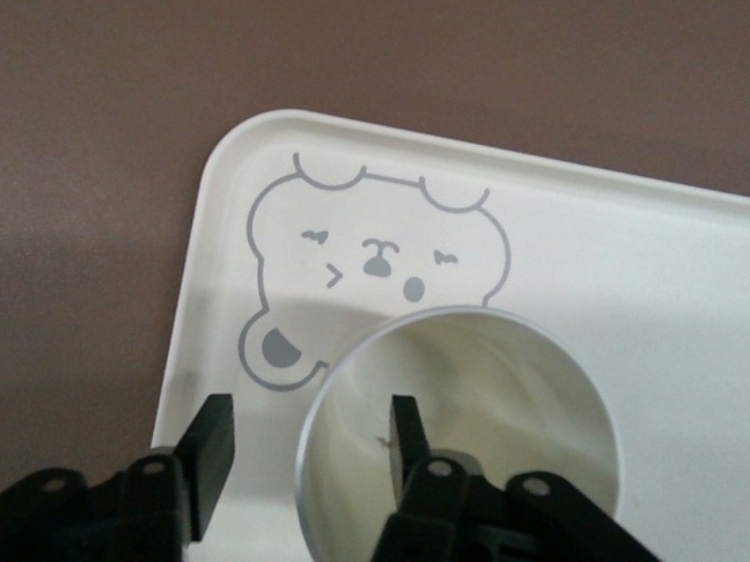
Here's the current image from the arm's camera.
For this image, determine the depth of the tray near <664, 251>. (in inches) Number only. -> 8.4
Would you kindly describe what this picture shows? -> A black two-fingered gripper reaches toward a round, pale, open container resting on a white tray printed with a grey cartoon animal face, on a brown surface.
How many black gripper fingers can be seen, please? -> Two
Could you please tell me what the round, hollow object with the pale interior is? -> A cup or similar round container
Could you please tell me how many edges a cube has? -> Twelve edges
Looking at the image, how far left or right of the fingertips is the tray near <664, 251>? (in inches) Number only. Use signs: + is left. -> -5.6
